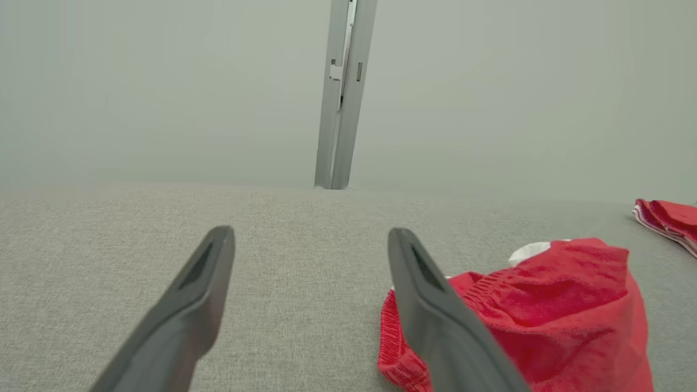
1. Point to any garment, then give the depth in cm.
(553, 327), 20 centimetres
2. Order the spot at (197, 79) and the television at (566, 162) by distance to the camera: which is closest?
There isn't a television in this view.
3. For this image, determine the depth of the spot at (622, 152).
98 centimetres.
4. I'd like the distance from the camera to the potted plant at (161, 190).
I don't see any potted plant in this image.
